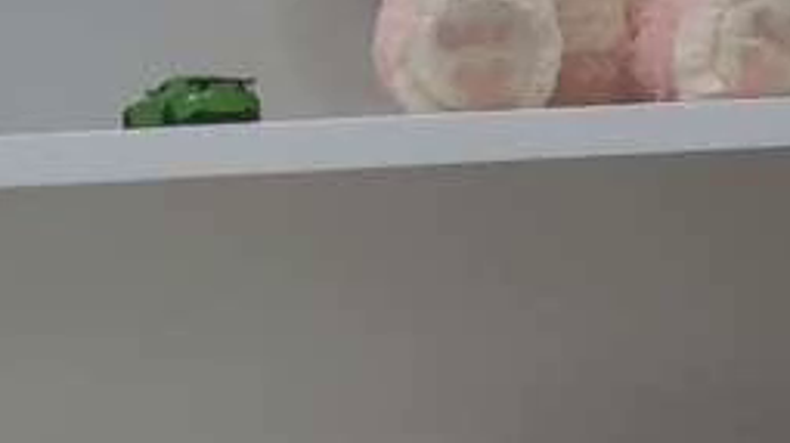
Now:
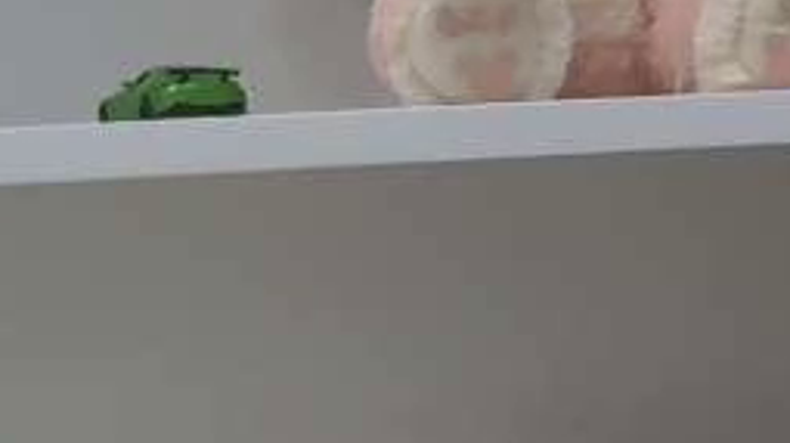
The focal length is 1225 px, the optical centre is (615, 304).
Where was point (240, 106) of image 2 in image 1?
[254, 113]
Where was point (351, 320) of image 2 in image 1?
[356, 314]
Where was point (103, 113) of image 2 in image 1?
[127, 120]
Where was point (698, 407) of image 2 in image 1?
[685, 396]
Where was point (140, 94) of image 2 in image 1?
[163, 102]
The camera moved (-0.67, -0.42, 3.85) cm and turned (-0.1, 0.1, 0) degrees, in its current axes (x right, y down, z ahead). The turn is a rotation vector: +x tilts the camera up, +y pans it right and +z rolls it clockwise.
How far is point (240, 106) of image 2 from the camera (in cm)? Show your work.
Same point in image 1: (254, 113)
Lens distortion: small
With the camera's turn undone = (254, 113) rotated by (0.1, -0.1, 0) degrees = (252, 111)
Disparity in x = 252 − 240 = 12 px
Pixels from centre = 252 − 615 = -363 px
Depth = (focal length × move right − pixels from centre × move ahead) / disparity = (1225 × (-0.67) − (-363) × 3.85) / 12 = (-820.75 − (-1397.55)) / 12 = 576.8 / 12 = 48.1 cm
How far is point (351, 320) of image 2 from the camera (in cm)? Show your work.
Same point in image 1: (356, 314)
Lens distortion: small
With the camera's turn undone = (356, 314) rotated by (0.1, -0.1, 0) degrees = (354, 312)
Disparity in y = 312 − 320 = -8 px, too small to triangulate
Estimated depth ≈ 64.9 cm
